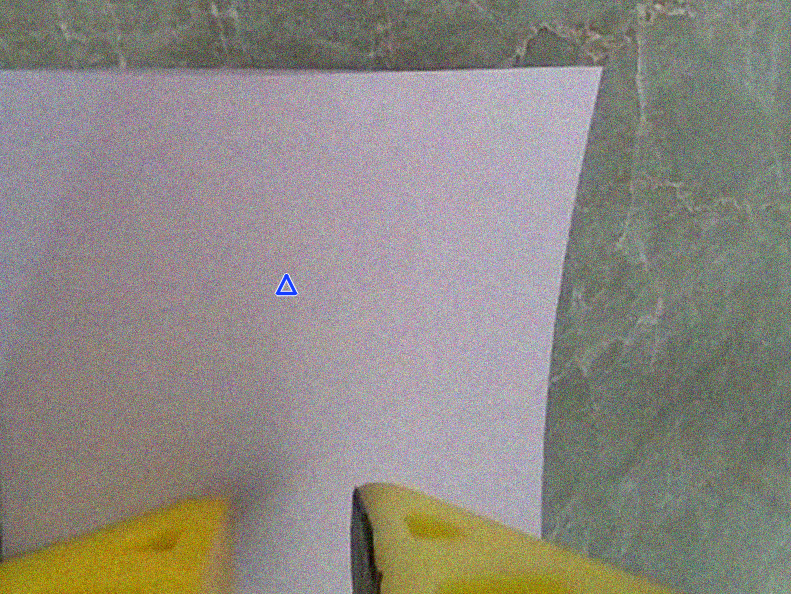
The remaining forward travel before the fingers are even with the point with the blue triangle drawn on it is 0.6 inches.
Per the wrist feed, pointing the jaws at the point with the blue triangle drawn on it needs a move up.
